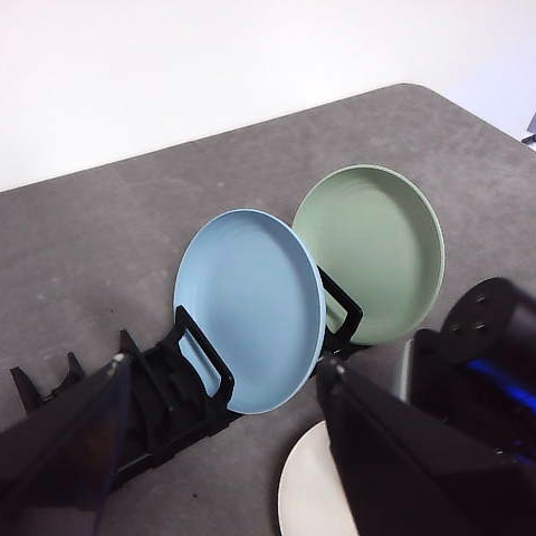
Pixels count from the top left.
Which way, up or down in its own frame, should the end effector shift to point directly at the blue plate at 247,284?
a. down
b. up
a
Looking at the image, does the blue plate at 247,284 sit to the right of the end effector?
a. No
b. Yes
b
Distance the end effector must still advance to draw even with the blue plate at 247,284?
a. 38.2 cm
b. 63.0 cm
a
